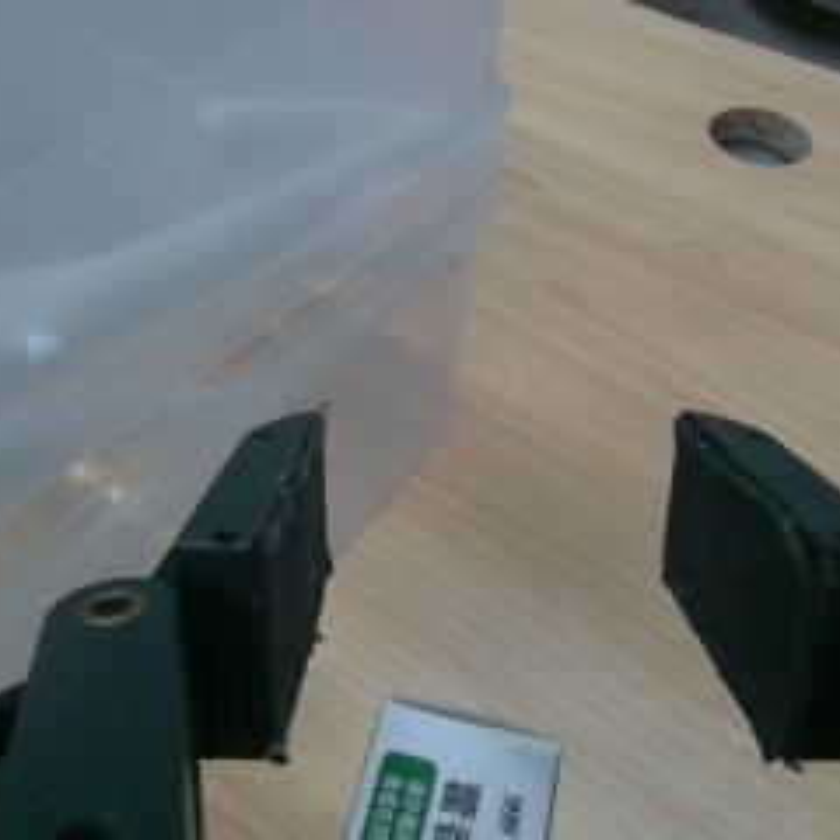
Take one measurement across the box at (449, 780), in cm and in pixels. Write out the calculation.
Actual span ≈ 2.6 cm
Edges: (364, 766), (551, 798)
Apparent span = sqrt((551 - 364)^2 + (798 - 766)^2) = 190 px
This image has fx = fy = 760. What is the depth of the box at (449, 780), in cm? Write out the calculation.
Distance = focal length * actual span / apparent span = 760 * 2.6 / 190 = 10.4 cm
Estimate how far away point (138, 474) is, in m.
0.136
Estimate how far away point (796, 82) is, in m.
0.404
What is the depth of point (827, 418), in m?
0.268
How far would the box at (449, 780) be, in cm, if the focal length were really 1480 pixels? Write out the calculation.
Distance = focal length * actual span / apparent span = 1480 * 2.6 / 190 = 20.3 cm
